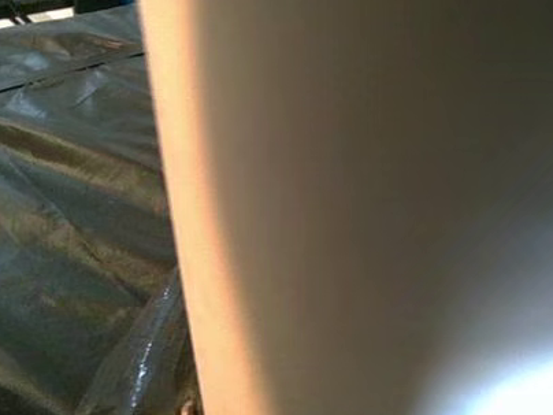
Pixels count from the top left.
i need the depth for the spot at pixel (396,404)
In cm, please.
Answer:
6.3
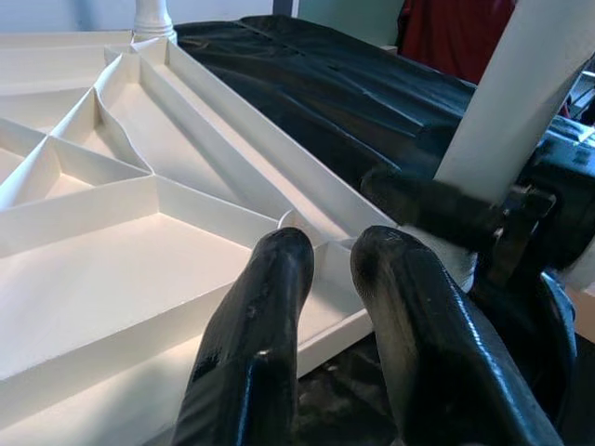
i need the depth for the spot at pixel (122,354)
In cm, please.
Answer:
15.5
